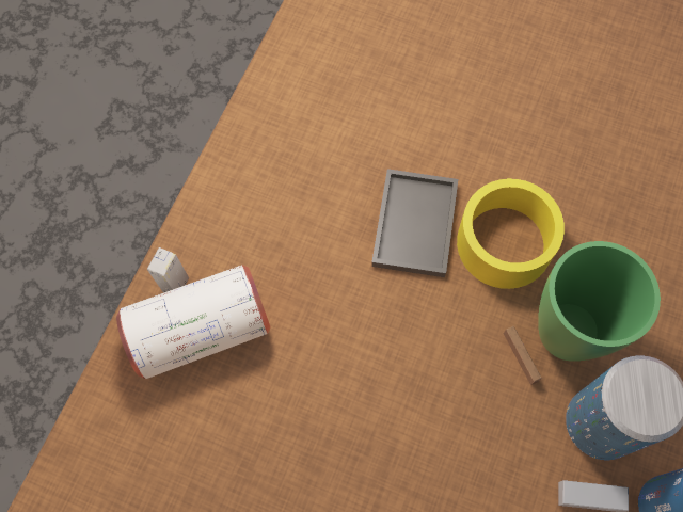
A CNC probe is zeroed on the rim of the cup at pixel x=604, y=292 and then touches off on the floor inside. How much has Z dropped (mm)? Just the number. 111
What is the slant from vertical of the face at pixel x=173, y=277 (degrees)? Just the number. 0
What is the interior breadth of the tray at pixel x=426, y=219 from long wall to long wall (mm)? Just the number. 62
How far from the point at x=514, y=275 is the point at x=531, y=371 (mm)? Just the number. 88
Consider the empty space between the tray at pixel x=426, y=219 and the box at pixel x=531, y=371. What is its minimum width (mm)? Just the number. 76
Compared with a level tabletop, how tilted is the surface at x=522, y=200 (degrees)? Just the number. 90
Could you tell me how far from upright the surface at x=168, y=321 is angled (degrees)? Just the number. 84
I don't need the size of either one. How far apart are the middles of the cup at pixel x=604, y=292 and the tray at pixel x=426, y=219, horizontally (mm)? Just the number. 178
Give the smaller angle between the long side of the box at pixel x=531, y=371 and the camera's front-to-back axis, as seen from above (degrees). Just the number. 22
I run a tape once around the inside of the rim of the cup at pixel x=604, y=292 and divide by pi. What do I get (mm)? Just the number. 80
